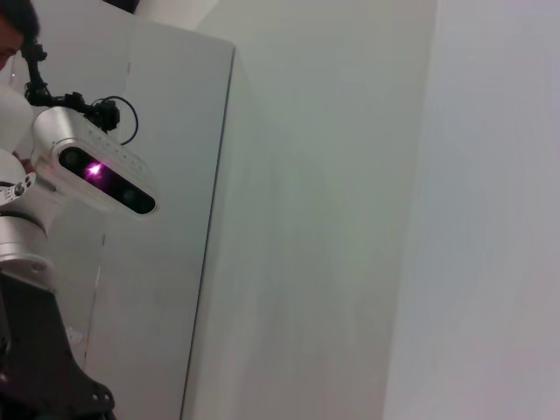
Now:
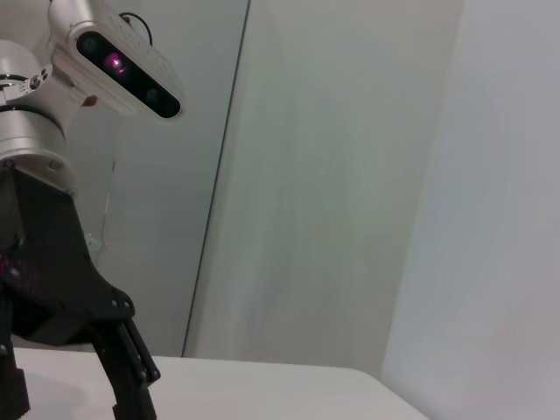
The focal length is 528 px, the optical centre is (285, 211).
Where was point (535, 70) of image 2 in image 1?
[496, 135]
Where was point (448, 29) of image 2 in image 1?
[416, 96]
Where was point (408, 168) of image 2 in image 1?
[390, 228]
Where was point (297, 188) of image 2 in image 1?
[285, 251]
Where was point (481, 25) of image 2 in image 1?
[443, 96]
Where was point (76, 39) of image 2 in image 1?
[58, 154]
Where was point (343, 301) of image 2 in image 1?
[337, 364]
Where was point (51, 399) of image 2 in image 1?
out of view
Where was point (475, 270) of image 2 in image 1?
[458, 329]
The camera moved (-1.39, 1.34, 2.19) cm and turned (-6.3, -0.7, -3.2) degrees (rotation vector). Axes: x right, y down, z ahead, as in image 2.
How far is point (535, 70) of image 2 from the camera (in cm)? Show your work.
In image 1: (496, 135)
Lens distortion: small
Without the rotation = (496, 135) rotated by (6.3, 0.7, 3.2) degrees = (514, 87)
Shift in x = 514 - 535 = -21 px
Pixels from centre = 514 - 285 = 229 px
Depth = (focal length × move right - pixels from centre × move ahead) / shift = (528 × (-1.39) - 229 × 2.19) / (-21) = (-733.92 - 501.51) / (-21) = -1235.43 / (-21) = 58.8 cm
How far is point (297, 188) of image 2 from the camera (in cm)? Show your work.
In image 1: (285, 251)
Lens distortion: small
Without the rotation = (285, 251) rotated by (6.3, 0.7, 3.2) degrees = (291, 193)
Shift in x = 291 - 297 = -6 px, too small to triangulate
Estimated depth ≈ 129.8 cm
